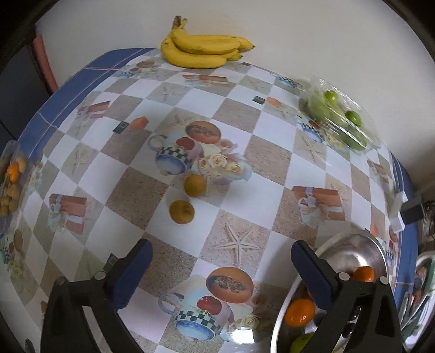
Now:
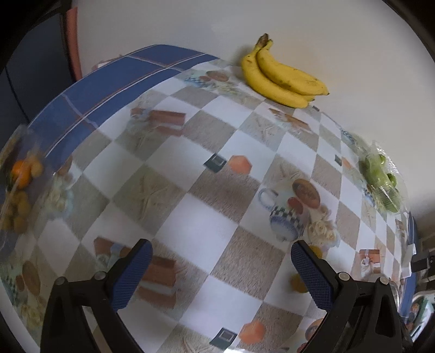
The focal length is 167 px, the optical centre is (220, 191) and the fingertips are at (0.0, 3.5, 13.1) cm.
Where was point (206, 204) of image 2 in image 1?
[109, 156]
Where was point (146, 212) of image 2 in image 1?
[76, 171]
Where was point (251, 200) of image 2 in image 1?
[141, 146]
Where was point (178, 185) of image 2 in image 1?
[95, 149]
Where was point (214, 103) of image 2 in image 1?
[132, 86]
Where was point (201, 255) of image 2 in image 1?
[100, 192]
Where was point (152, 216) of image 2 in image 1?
[78, 172]
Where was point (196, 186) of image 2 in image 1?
[106, 146]
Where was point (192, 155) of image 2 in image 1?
[107, 126]
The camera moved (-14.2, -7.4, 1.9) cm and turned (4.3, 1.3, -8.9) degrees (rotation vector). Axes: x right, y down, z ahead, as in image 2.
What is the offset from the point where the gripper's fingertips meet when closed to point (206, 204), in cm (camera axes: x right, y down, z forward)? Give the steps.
In image 1: (109, 156)
Lens distortion: too large to triangulate
Depth by eye ≈ 18.1 cm
Right of the camera = (x − centre x) × depth ÷ focal length = (206 − 220) × 18.1 ÷ 167 = -1.5 cm
Down from the camera = (y − centre y) × depth ÷ focal length = (204 − 191) × 18.1 ÷ 167 = 1.4 cm
Offset = (right, down, depth) − fingertips = (-1.5, 1.4, 18.1) − (0.0, 3.5, 13.1) = (-1.5, -2.1, 5.0) cm
Between the fingers? no
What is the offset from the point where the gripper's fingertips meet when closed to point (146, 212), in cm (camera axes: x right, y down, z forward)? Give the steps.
In image 1: (76, 171)
Lens distortion: too large to triangulate
Depth by eye ≈ 16.3 cm
Right of the camera ≈ -7.7 cm
Down from the camera ≈ 2.3 cm
Offset = (right, down, depth) − fingertips = (-7.7, 2.3, 16.3) − (0.0, 3.5, 13.1) = (-7.7, -1.2, 3.2) cm
Between the fingers? no
